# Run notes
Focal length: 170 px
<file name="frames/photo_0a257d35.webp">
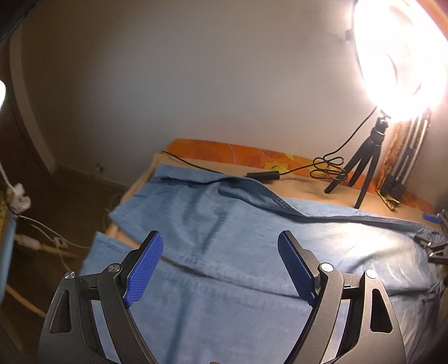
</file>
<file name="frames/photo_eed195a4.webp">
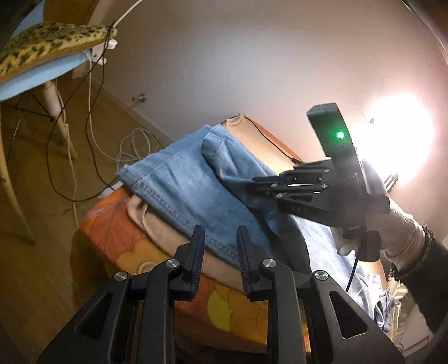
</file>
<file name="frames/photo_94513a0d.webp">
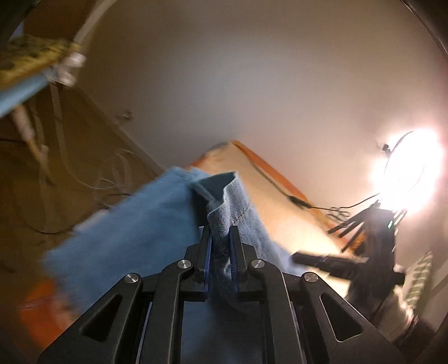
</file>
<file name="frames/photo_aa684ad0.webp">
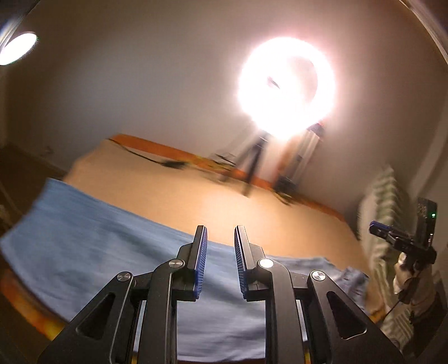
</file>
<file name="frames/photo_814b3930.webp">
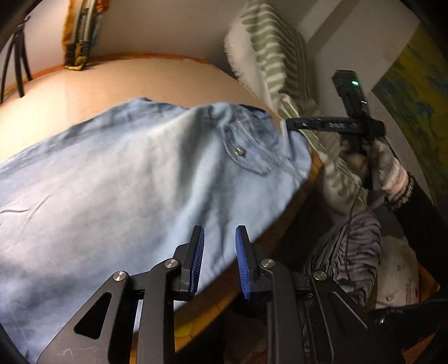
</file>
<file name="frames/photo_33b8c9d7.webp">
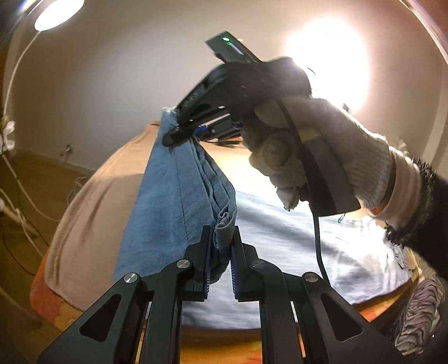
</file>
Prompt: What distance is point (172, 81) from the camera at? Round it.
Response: Roughly 54 cm

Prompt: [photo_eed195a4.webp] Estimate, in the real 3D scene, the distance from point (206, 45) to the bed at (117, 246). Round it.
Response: Roughly 72 cm

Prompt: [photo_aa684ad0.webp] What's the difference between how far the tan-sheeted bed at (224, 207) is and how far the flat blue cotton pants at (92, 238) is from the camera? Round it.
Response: Roughly 22 cm

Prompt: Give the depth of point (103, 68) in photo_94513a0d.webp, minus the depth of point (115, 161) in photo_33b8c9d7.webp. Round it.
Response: 27 cm

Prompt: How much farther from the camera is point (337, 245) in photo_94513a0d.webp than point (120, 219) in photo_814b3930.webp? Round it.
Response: 28 cm

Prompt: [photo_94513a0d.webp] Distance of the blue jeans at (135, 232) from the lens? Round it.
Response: Roughly 15 cm

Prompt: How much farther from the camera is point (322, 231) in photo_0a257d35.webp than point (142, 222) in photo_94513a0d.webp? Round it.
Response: 9 cm

